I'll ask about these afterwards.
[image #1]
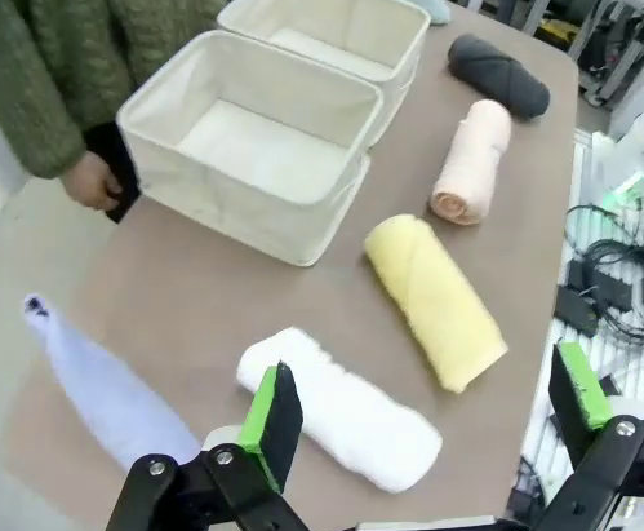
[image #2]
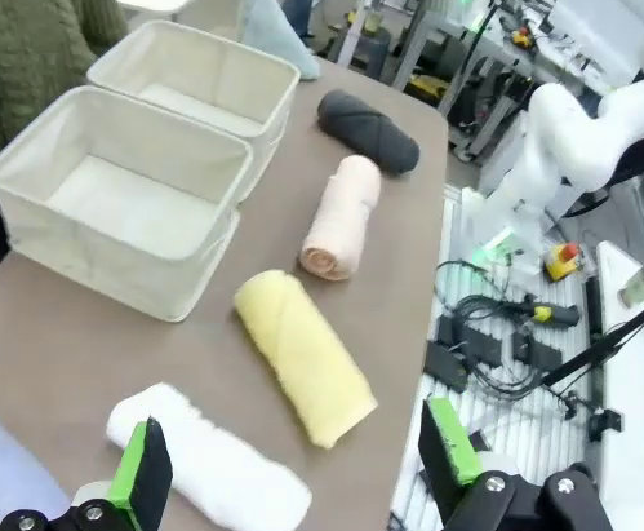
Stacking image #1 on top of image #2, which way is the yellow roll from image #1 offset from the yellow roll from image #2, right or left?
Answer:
Right
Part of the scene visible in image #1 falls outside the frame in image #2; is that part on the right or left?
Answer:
Left
